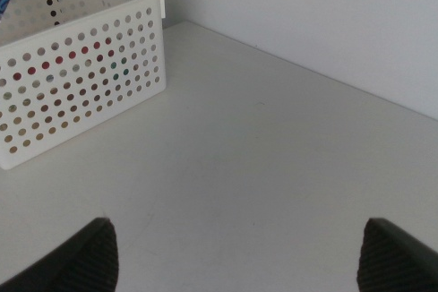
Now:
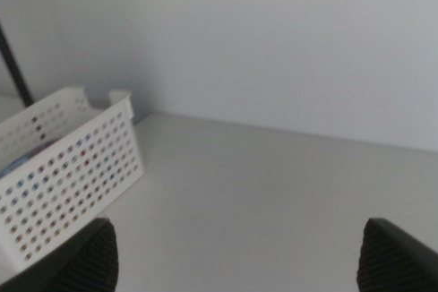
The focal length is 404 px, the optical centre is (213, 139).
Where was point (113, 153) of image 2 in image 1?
[133, 55]
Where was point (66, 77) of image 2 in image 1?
out of view
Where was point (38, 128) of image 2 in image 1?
[49, 3]
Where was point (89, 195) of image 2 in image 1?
[97, 97]
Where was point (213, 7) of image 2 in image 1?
out of view
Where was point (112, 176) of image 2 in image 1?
[128, 83]
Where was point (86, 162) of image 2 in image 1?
[99, 57]
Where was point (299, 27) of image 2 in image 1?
out of view
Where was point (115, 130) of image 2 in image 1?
[140, 28]
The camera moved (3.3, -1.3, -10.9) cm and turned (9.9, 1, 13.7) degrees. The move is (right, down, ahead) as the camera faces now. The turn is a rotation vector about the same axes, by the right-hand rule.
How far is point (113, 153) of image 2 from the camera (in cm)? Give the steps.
Match in image 1: (133, 55)
Lens distortion: small
Corrected for the turn = (133, 55) rotated by (-9.9, -1, -13.7) degrees = (118, 147)
Parallax in y = 147 - 153 = -6 px, too small to triangulate
Depth by eye ~ 62.8 cm
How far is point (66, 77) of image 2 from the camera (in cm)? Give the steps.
Match in image 1: out of view, so can't triangulate
Depth by eye ~ 101.1 cm
